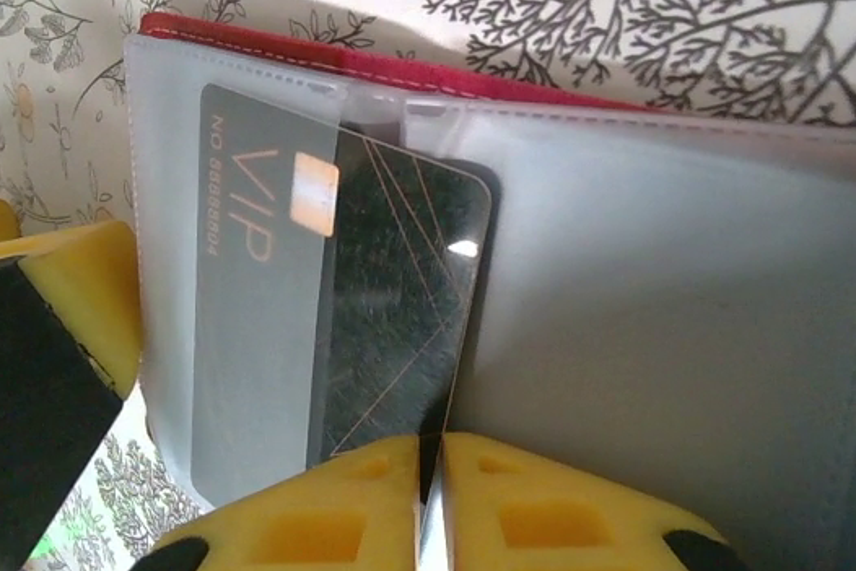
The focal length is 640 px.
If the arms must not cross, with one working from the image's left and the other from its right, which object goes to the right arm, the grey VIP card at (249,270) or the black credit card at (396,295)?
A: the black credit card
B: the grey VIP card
A
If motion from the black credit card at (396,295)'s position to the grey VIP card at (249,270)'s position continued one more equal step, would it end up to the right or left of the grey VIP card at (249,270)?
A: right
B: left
B
